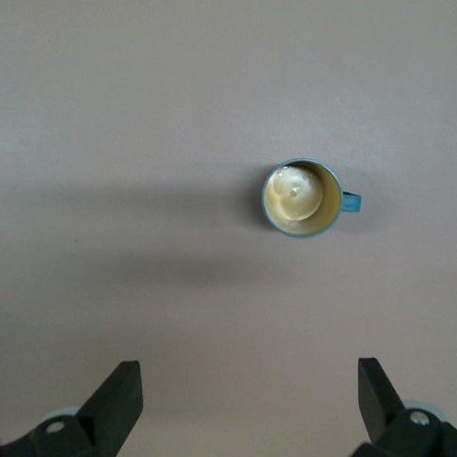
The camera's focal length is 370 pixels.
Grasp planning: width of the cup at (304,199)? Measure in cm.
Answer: About 9.9 centimetres
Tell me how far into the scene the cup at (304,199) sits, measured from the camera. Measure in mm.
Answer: About 460 millimetres
